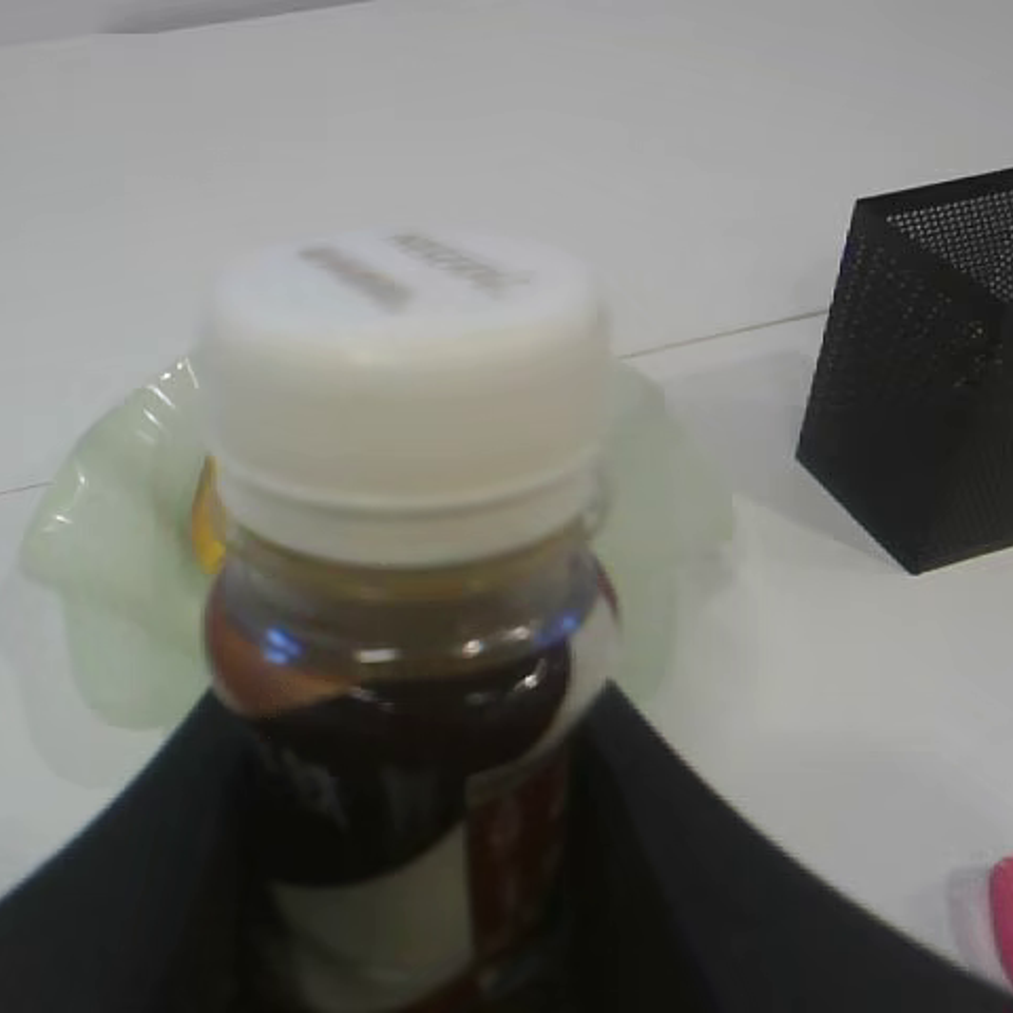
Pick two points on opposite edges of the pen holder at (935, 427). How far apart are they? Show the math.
Actual span ~ 12.7 cm
Edge pixels: (933, 186), (933, 566)
Span in the image = 566 - 186 = 380 px
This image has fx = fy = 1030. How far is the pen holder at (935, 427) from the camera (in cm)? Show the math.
Distance from the camera = focal length * actual span / span in the image = 1030 * 12.7 / 380 = 34.4 cm
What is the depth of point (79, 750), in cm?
32.7
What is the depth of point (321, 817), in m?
0.082
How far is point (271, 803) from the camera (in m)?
0.085
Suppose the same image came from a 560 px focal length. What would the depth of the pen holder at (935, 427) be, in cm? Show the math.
Distance from the camera = focal length * actual span / span in the image = 560 * 12.7 / 380 = 18.7 cm
